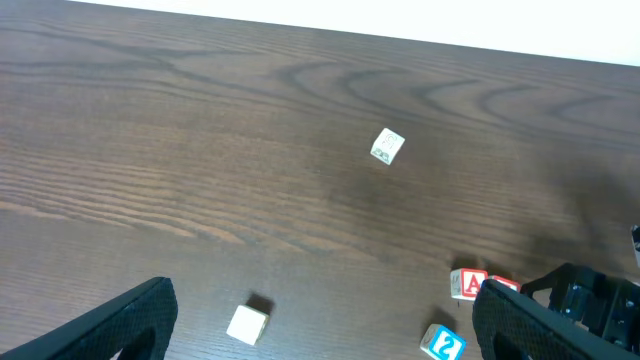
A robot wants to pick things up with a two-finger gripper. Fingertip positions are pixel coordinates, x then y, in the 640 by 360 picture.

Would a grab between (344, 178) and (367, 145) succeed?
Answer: No

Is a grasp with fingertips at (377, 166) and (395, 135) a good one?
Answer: Yes

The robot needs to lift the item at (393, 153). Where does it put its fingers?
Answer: [[369, 140], [402, 160]]

